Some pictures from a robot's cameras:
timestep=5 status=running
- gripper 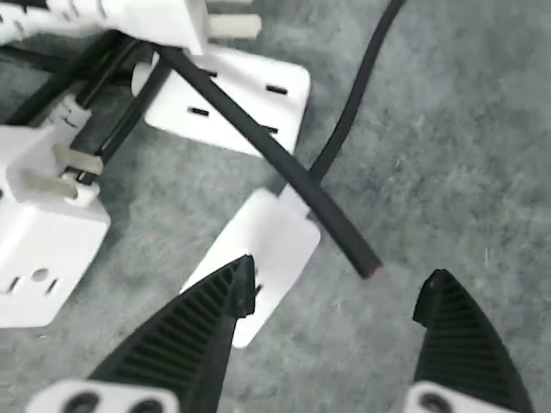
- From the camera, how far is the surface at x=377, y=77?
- 0.138 m
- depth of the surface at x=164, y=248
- 0.147 m
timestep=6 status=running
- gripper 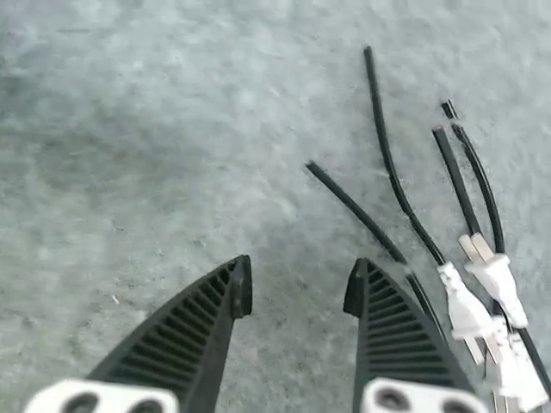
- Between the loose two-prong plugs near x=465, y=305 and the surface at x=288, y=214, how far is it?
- 0.105 m
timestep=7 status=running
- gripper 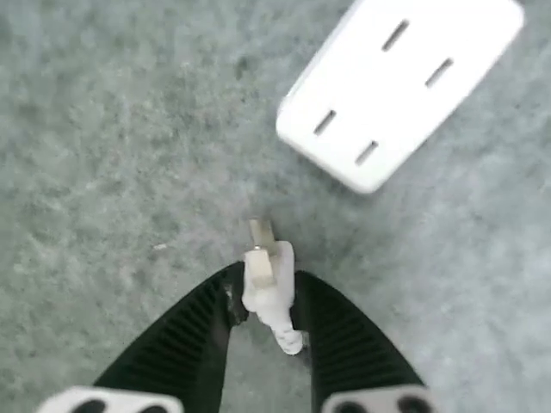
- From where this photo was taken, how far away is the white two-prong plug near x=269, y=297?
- 0.109 m
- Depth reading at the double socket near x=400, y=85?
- 0.083 m
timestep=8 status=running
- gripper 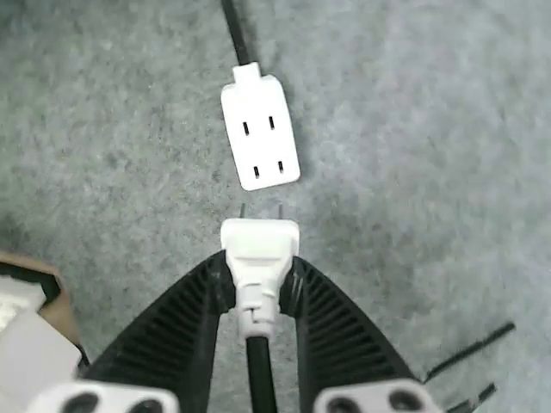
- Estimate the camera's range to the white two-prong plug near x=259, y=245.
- 0.121 m
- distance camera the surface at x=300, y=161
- 0.206 m
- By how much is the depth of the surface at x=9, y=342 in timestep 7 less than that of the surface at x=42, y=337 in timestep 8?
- 0.051 m
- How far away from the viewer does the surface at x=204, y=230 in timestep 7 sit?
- 0.121 m
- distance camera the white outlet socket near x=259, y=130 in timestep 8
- 0.180 m
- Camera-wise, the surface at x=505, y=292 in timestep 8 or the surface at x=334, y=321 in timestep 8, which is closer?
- the surface at x=334, y=321 in timestep 8
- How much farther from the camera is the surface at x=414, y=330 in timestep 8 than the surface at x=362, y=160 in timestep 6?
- 0.045 m
